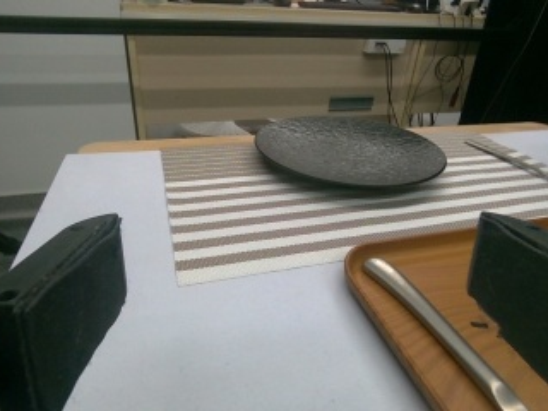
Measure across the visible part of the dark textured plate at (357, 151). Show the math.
Actual size: about 20.2 cm
Edge pixels: (255, 142), (446, 160)
Size in pixels = sqrt((446 - 255)^2 + (160 - 142)^2) = 192 px
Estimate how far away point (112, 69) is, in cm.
128.1
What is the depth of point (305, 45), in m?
1.44
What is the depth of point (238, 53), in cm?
139.7
